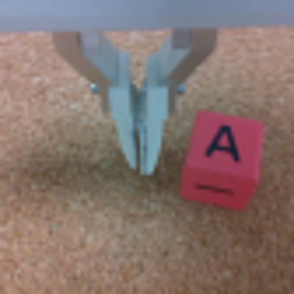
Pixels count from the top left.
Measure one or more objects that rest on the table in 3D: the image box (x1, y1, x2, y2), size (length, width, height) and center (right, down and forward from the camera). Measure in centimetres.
1. red cube: [182, 112, 262, 210], [3.6, 3.5, 3.5], [3.9, 0.8, 19.2] cm

